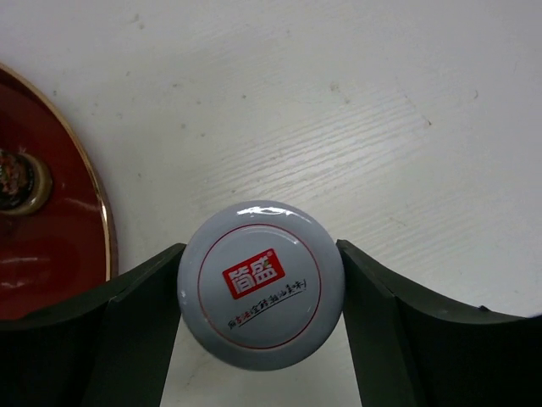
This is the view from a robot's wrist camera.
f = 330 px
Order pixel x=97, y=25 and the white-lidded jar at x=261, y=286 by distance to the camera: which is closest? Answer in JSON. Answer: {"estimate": "white-lidded jar at x=261, y=286"}
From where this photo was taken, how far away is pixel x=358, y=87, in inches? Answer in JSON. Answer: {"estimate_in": 8.8}
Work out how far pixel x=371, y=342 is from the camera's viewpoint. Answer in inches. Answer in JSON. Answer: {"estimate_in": 3.7}
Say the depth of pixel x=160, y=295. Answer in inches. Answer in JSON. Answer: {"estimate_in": 4.3}
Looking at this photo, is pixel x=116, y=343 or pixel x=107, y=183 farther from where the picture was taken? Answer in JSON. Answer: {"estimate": "pixel x=107, y=183"}
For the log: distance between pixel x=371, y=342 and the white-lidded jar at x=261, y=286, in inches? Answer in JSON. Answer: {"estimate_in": 1.5}
